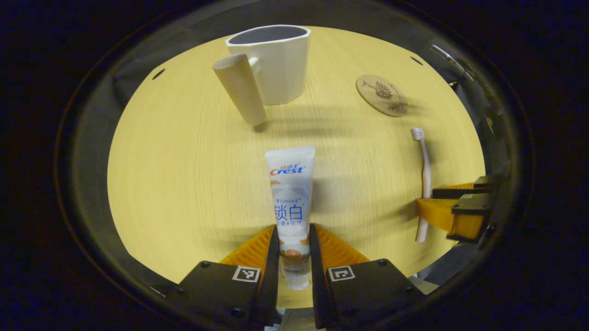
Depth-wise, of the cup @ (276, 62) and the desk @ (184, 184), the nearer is the cup.
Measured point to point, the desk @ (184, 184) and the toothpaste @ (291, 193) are 157 millimetres apart.
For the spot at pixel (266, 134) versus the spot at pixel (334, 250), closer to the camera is the spot at pixel (334, 250).
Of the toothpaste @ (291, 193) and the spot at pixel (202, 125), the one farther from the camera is the spot at pixel (202, 125).
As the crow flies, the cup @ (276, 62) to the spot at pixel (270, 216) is 180 millimetres.
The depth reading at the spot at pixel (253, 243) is 104 millimetres.
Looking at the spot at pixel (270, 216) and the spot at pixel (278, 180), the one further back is the spot at pixel (270, 216).
